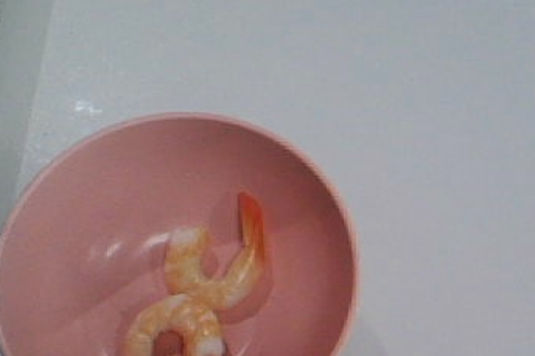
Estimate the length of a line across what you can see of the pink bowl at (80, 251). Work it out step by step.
Real size ≈ 13.3 cm
Opposite edges: (11, 215), (342, 343)
Size in pixels = sqrt((342 - 11)^2 + (343 - 215)^2) = 355 px
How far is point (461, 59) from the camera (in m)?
0.40
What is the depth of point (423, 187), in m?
0.36
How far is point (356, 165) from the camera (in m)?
0.37
